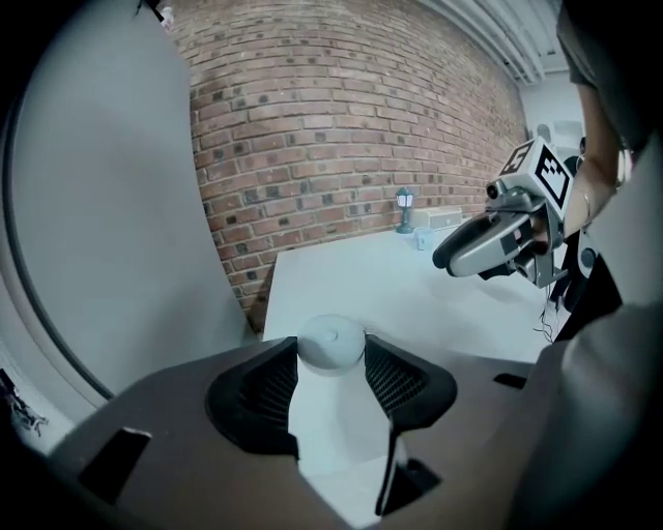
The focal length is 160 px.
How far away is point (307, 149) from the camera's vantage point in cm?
48.8

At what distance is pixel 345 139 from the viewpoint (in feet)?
1.66

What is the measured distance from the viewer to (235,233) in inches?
20.77

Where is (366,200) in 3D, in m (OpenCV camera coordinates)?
(0.153, -0.259, 0.618)

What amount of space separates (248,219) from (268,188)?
135 mm

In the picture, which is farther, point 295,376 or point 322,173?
point 322,173

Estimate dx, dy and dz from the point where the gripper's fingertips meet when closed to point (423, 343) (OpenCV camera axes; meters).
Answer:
(0.117, 0.055, 0.067)

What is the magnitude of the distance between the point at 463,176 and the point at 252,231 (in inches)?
47.01

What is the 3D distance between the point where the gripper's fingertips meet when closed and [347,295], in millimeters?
191

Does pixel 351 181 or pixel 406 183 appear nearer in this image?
pixel 351 181

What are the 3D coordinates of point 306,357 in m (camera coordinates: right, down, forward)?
(-0.015, 0.064, 0.094)

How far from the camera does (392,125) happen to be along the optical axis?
520 millimetres

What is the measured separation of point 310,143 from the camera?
48.2 cm

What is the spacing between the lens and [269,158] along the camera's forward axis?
18.43 inches

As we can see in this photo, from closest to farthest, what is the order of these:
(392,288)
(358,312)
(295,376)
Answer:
(295,376), (358,312), (392,288)

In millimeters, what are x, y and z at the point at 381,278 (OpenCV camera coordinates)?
(115, 37, 333)

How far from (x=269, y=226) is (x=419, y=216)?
2.042 ft

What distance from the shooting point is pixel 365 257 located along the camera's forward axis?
0.45 m

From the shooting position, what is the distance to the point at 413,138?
0.56 meters

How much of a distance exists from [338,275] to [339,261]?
8.4 centimetres

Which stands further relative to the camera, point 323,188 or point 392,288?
point 323,188

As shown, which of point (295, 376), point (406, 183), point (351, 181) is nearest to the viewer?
point (295, 376)

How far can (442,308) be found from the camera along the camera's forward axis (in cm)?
22.1

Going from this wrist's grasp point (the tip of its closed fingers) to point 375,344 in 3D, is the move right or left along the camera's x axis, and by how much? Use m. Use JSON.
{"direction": "right", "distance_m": 0.019}

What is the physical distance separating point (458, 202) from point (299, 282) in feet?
3.39

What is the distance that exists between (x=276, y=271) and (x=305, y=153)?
42.7 cm

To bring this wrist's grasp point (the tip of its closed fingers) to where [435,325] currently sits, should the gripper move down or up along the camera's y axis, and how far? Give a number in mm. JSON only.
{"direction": "down", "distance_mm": 41}
